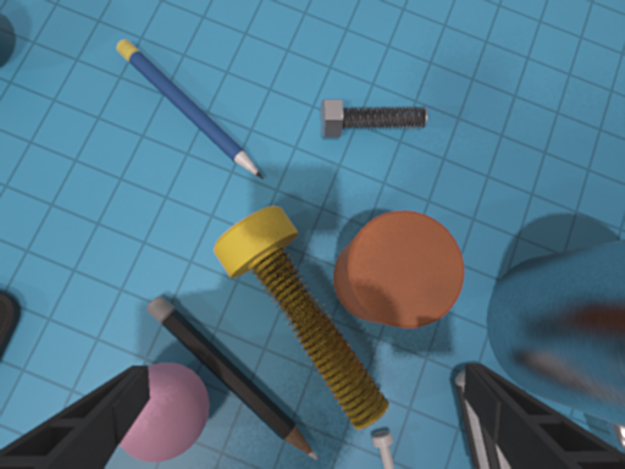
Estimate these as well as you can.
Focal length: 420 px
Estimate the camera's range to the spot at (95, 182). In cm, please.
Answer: Approximately 21.7 centimeters
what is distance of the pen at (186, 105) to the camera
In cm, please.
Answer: Approximately 21.8 centimeters
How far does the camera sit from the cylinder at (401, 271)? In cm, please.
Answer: Approximately 15.6 centimeters
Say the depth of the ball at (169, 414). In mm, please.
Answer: Approximately 164 millimeters
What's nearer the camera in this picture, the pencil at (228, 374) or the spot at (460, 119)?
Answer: The pencil at (228, 374)
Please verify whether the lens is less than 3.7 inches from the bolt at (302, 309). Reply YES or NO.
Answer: NO
